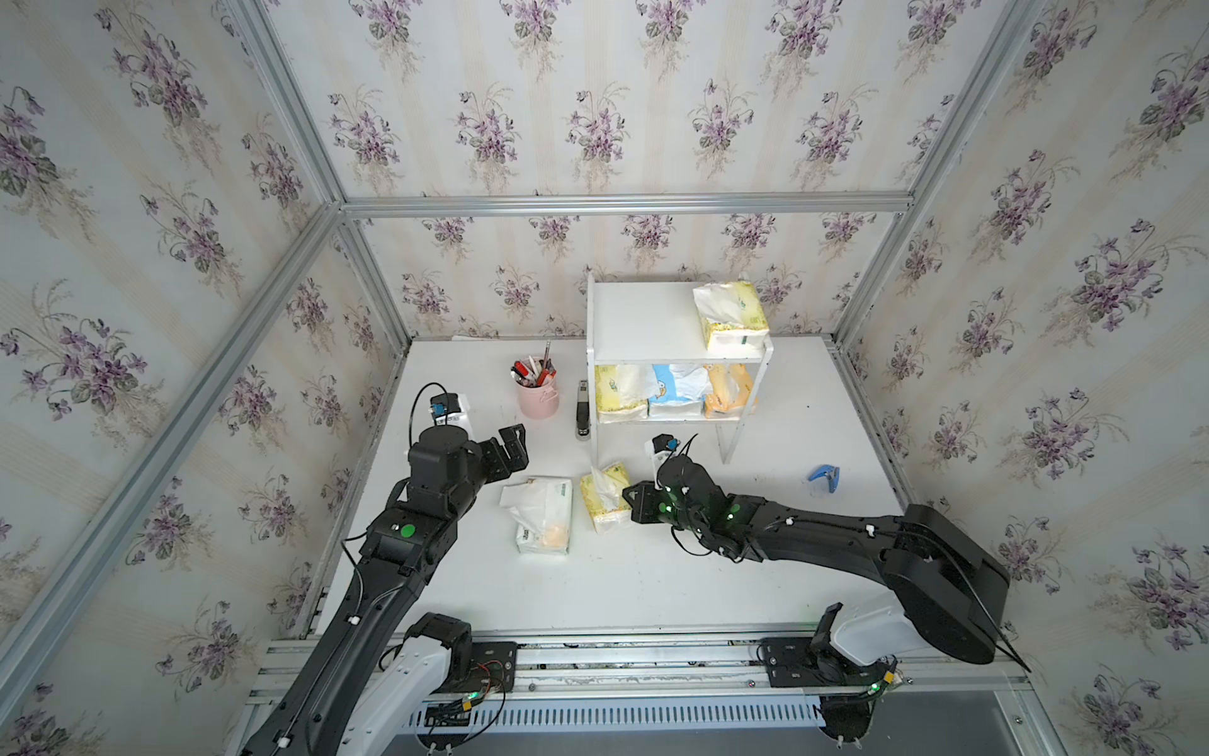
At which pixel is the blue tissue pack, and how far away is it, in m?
(668, 402), 0.835 m
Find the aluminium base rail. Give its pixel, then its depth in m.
(584, 682), 0.734 m
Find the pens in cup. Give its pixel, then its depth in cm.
(531, 373), 102.3 cm
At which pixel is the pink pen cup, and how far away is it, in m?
(537, 402), 1.009 m
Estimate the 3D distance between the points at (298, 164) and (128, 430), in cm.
54.7
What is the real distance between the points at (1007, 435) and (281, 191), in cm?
132.4
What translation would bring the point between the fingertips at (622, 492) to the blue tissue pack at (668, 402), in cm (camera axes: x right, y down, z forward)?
8.3, -16.5, -1.2
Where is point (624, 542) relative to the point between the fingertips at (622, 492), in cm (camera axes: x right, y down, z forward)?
0.6, 10.2, 3.0
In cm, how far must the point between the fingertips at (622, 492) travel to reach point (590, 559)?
14.1
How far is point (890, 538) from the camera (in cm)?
47.4
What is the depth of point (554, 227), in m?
1.032
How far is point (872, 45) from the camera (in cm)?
78.6
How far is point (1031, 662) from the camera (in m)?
0.737
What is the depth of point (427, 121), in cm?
85.7
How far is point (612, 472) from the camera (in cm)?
88.4
